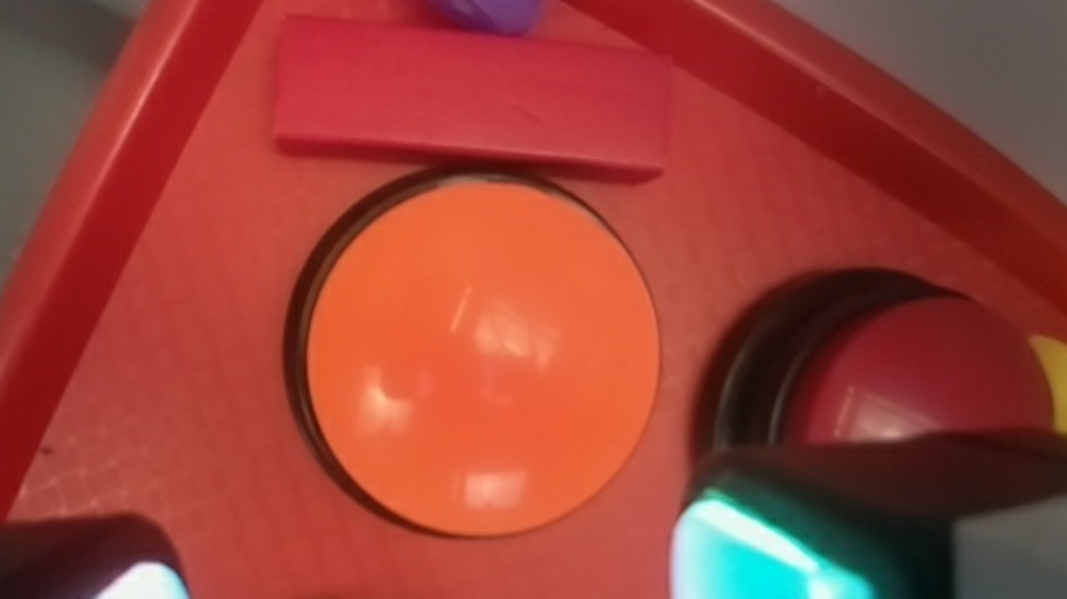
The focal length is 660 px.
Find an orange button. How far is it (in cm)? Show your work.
Pixel: (478, 357)
Edges: (287, 355), (659, 355)
Span in pixels = 659 - 287 = 372 px
True span: about 7.5 cm
Depth = focal length * true span / span in pixels = 660 * 7.5 / 372 = 13.3 cm
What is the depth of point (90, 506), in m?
0.15
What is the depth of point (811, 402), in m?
0.14
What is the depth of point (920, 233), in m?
0.16
